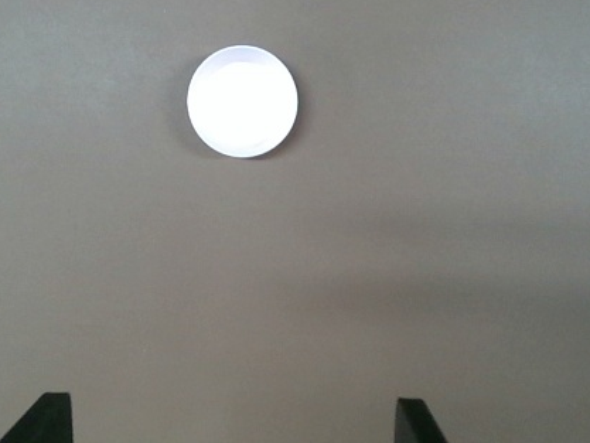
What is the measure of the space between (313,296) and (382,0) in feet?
1.166

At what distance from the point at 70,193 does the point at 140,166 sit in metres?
0.091

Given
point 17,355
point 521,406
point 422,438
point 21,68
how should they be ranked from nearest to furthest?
point 422,438
point 21,68
point 17,355
point 521,406

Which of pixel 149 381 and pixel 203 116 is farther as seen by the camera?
pixel 149 381

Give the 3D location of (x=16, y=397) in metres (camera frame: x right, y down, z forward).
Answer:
(-0.353, 0.222, 0.673)

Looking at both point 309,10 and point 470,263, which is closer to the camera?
point 309,10

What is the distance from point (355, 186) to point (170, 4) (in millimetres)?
298

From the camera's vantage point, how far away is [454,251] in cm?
67.9

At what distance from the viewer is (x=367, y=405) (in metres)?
0.704

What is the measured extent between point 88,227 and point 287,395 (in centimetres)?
32.4

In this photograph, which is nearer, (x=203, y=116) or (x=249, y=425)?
(x=203, y=116)

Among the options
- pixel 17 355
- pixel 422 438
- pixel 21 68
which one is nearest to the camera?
pixel 422 438

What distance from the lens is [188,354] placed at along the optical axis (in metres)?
0.679

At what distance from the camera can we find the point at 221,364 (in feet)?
2.242

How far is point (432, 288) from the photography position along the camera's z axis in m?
0.685

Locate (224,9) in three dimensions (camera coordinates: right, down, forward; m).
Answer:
(-0.081, -0.241, 0.619)

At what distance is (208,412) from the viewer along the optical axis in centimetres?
69.2

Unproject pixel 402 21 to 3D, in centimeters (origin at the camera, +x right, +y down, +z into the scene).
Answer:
(12.3, -22.8, 63.3)

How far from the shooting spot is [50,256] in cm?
64.8

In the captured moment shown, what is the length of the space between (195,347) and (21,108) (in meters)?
0.352

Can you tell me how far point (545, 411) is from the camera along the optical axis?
719 millimetres

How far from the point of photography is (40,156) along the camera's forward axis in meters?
0.630
